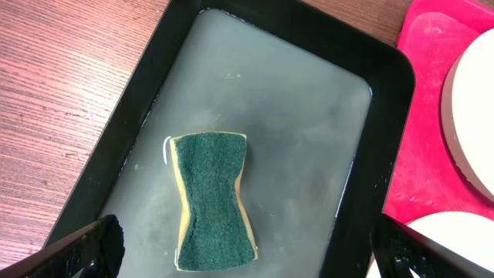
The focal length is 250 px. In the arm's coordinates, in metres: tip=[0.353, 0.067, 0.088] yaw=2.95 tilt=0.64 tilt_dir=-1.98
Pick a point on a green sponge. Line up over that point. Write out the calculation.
Green sponge: pixel (217, 245)
Where the gripper would land: (228, 207)
Error right in the image ~ -0.007 m
Error up in the image ~ -0.023 m
Image right, in the arm's axes = (cos(yaw), sin(yaw)) = (cos(2.95), sin(2.95)) = (-0.982, 0.190)
Image up, in the arm's axes = (-sin(yaw), cos(yaw)) = (-0.190, -0.982)
Move = error right * image right + error up * image up = -0.007 * (-0.982, 0.190) + (-0.023) * (-0.190, -0.982) = (0.011, 0.021) m
New position = tip + move = (0.353, 0.067) + (0.011, 0.021) = (0.364, 0.088) m
Distance to move = sqrt(0.011**2 + 0.021**2) = 0.024 m
Lined up to begin with (within 0.02 m)? 0.024 >= 0.02, so no
